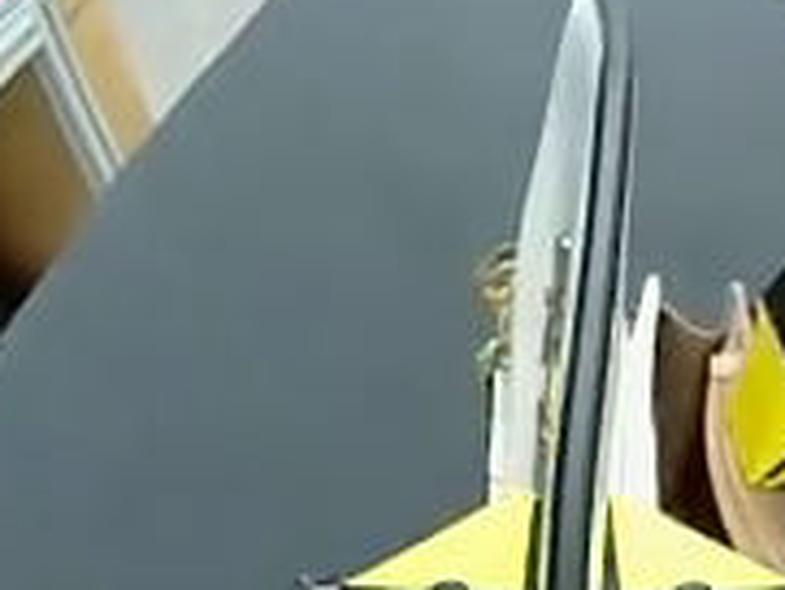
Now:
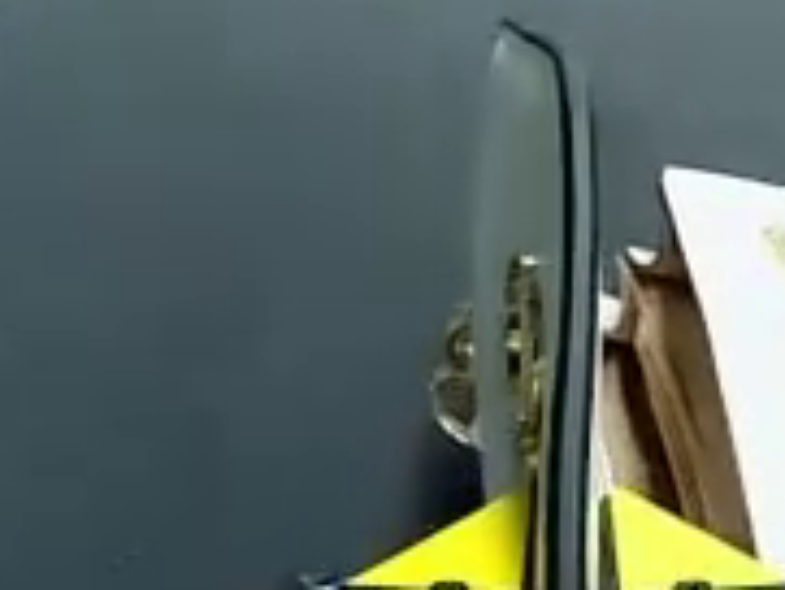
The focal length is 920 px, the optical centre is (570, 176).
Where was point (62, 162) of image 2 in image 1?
[251, 257]
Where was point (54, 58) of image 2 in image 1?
[243, 150]
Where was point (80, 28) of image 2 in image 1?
[265, 118]
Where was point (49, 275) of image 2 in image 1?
[241, 363]
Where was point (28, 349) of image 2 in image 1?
[224, 427]
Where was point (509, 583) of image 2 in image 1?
on the gripper
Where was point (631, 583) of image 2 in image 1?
on the gripper
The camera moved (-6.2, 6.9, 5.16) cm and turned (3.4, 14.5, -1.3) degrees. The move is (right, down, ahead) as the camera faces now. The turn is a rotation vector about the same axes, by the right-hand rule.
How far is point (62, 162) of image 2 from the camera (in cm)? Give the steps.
Same point in image 1: (251, 257)
Lens distortion: too large to triangulate
Depth by eye ≈ 35.0 cm
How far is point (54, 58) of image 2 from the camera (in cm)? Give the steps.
Same point in image 1: (243, 150)
Lens distortion: too large to triangulate
Depth by eye ≈ 41.9 cm
